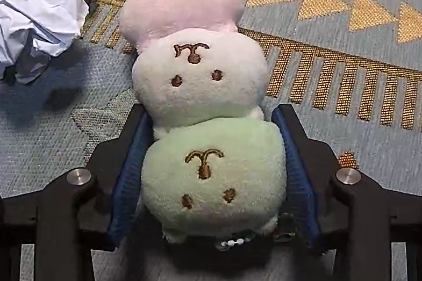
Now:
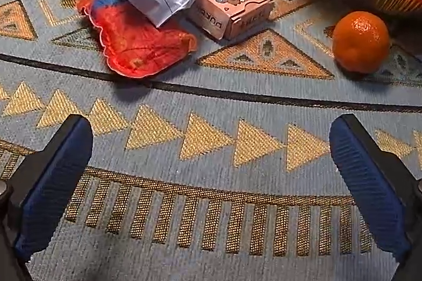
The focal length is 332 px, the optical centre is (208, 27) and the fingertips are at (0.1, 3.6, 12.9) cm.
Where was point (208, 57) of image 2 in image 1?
out of view
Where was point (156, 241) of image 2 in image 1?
[269, 94]
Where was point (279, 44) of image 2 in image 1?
out of view
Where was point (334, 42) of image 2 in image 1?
out of view
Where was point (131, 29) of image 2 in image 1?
out of view
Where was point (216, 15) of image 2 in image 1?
out of view
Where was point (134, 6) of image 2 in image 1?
out of view
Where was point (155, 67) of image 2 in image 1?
out of view
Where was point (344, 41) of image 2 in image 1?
out of view
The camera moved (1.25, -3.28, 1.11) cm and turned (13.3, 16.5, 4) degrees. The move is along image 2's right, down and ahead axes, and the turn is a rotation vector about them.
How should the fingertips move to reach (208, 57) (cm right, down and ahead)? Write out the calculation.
Match in image 1: out of view, so can't triangulate
Depth by eye ≈ 20.9 cm
Right of the camera = (x − centre x) × depth / focal length = (208 − 208) × 20.9 / 332 = 0.0 cm
Down from the camera = (y − centre y) × depth / focal length = (57 − 27) × 20.9 / 332 = 1.9 cm
From the fingertips = (right, down, depth) − fingertips = (0.0, 1.9, 20.9) − (0.1, 3.6, 12.9) = (-0.1, -1.7, 8.0) cm
Would closing now pinch that exact spot? no
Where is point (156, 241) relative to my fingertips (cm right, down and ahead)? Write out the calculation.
Match in image 1: (269, 94)
Lens distortion: too large to triangulate
Depth by eye ≈ 12.2 cm
Right of the camera ≈ -2.3 cm
Down from the camera ≈ 9.3 cm
From the fingertips = (right, down, depth) − fingertips = (-2.3, 9.3, 12.2) − (0.1, 3.6, 12.9) = (-2.4, 5.7, -0.7) cm
Would closing now pinch that exact spot? no
